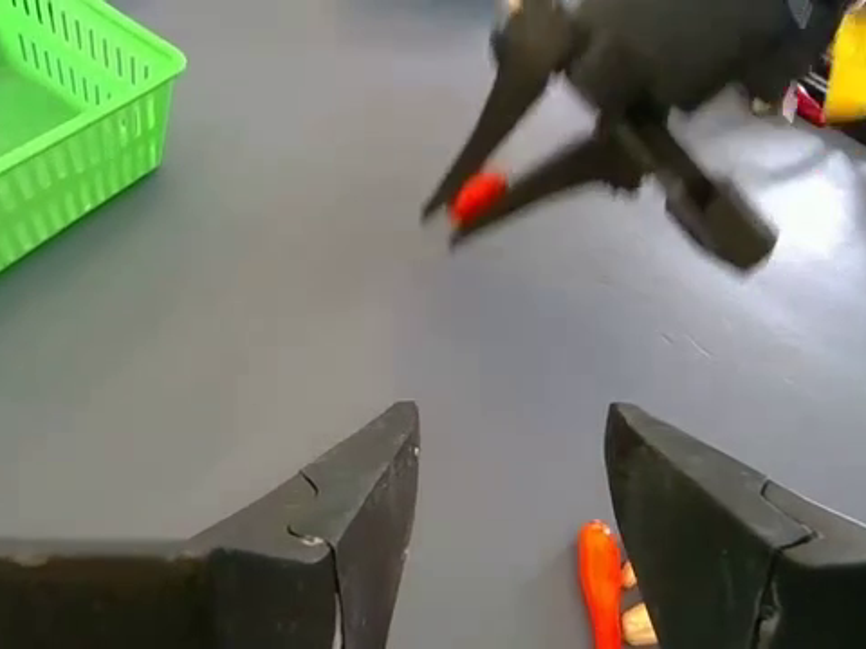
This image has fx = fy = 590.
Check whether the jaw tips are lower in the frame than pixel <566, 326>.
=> Yes.
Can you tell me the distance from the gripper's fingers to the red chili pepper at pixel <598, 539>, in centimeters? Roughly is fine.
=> Straight-line range from the fingertips to the red chili pepper at pixel <598, 539>: 14cm.
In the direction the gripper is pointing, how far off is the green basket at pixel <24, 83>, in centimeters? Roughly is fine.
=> Ignoring sideways offset, the green basket at pixel <24, 83> is ahead of the fingertips along the gripper's pointing direction by 19cm.
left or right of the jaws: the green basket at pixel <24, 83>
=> To bring the tool in line with the green basket at pixel <24, 83>, nudge it left.
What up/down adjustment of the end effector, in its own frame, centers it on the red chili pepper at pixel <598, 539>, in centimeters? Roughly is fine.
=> The up/down offset of the red chili pepper at pixel <598, 539> from the tool axis, in the gripper frame, is 10cm down.
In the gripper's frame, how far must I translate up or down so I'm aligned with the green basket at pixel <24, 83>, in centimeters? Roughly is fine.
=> For the arm to point straight at the green basket at pixel <24, 83>, its up/down shift in the gripper frame is 7cm up.
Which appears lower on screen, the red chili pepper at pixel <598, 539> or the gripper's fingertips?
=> The red chili pepper at pixel <598, 539> is lower in the photo.
